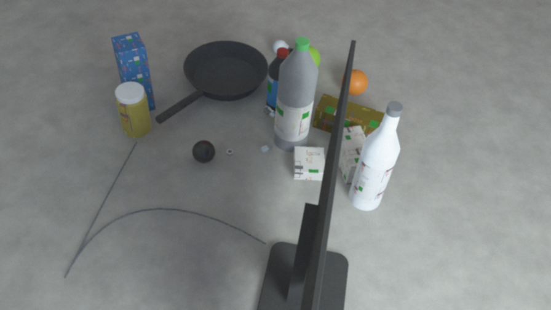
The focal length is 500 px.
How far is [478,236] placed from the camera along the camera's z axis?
3.730 ft

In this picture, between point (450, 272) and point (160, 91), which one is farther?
point (160, 91)

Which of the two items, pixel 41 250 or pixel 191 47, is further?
pixel 191 47

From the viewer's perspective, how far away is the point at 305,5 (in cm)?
171.0

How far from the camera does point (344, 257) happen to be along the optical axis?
1068 mm

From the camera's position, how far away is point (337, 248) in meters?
1.093

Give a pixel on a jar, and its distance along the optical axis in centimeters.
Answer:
[133,109], 118.4 centimeters

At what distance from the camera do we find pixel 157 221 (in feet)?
3.633

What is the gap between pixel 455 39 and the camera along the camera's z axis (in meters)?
1.639

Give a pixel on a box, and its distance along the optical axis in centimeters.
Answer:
[308, 163], 120.9 centimeters

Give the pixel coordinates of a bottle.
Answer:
[376,161]

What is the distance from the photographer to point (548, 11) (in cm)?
178.8

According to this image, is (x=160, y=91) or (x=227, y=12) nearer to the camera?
(x=160, y=91)

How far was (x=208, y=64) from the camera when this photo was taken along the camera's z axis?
1.467 metres

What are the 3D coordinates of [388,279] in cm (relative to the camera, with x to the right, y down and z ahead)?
(23.9, 26.4, 105.1)

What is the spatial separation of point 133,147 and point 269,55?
0.521 m

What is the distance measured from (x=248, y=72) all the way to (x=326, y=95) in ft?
0.875

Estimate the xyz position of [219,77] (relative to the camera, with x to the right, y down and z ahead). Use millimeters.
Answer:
(-162, -222, 1431)

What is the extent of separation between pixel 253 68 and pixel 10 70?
0.687m

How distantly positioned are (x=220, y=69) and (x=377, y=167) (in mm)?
620
